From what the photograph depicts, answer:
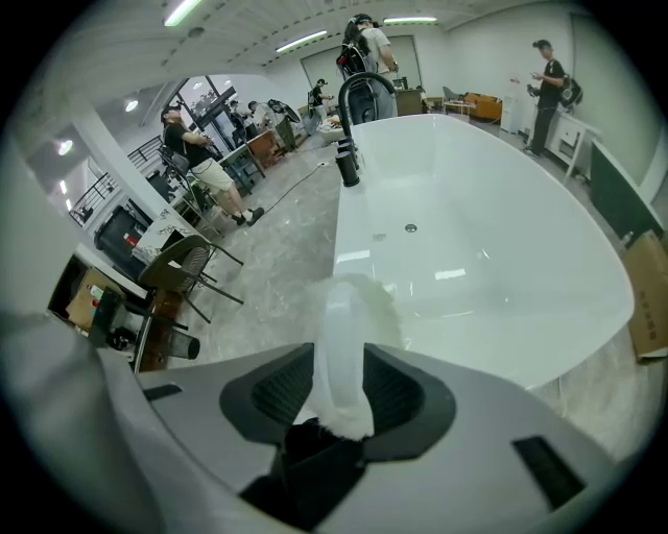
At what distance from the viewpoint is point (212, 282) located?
4.462 feet

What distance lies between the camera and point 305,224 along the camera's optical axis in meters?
1.34

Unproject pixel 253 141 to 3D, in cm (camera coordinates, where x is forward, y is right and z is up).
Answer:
(260.2, -183.7, 275.2)

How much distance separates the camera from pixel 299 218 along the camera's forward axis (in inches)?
56.49

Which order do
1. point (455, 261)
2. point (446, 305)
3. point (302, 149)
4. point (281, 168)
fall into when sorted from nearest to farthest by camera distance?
point (446, 305) < point (455, 261) < point (281, 168) < point (302, 149)

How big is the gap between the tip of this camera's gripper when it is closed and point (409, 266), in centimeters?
70.8

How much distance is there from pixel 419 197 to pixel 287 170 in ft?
8.11

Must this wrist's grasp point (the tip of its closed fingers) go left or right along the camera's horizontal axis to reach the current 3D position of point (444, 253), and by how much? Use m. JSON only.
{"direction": "right", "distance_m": 0.528}

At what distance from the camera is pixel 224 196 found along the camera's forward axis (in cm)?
147.0

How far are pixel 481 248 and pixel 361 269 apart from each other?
743 mm

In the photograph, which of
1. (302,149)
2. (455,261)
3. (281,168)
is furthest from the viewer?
(302,149)

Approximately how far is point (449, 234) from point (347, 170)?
68.3 centimetres

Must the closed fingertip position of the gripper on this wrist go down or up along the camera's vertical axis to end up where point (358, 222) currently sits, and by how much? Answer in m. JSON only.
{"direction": "up", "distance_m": 0.152}

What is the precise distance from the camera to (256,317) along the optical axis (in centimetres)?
96.8

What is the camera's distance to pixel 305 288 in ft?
3.21

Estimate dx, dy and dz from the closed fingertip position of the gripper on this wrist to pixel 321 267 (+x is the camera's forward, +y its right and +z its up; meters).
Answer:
(0.919, -0.101, 0.061)

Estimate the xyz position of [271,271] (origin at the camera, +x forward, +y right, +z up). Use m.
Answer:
(1.153, -0.509, -0.022)

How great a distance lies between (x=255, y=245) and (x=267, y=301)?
0.70 meters

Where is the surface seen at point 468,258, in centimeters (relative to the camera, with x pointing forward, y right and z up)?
(63.2, 62.1, 5.2)

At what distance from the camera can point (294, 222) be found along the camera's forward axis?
1.41 meters

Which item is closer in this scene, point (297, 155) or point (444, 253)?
point (444, 253)

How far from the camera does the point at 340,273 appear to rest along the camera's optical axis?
0.27 metres

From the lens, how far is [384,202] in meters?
1.00

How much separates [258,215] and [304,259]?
3.551 feet

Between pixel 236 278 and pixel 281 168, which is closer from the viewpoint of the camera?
pixel 236 278

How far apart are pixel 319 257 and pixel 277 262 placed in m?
0.37

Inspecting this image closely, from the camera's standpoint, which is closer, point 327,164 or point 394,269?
point 394,269
